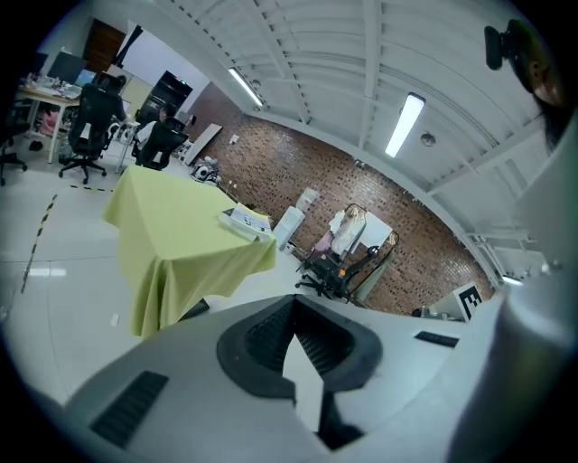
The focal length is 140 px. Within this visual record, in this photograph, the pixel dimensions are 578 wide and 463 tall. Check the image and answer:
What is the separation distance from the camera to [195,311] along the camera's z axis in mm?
734

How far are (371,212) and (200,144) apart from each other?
18.653 ft

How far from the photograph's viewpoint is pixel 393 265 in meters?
2.343

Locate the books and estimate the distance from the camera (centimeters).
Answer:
(243,221), 56.4 centimeters

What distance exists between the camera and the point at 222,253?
41.2 centimetres

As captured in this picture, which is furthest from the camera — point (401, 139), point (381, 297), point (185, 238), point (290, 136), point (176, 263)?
point (290, 136)

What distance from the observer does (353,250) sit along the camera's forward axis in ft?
6.566

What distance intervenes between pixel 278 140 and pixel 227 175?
177.0 centimetres

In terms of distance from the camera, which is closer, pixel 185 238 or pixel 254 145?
pixel 185 238

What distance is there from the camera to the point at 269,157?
324.4 centimetres

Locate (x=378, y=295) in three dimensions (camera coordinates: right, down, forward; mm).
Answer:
(1822, 1358, 2411)

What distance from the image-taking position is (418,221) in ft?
7.199

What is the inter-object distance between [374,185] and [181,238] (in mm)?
3100

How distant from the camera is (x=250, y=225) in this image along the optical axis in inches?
22.60

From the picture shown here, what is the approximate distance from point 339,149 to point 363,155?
556mm

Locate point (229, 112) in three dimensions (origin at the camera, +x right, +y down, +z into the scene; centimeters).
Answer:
(-222.7, -426.4, 380.0)

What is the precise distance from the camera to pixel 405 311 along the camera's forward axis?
7.259 feet

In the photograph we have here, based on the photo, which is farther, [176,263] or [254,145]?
[254,145]
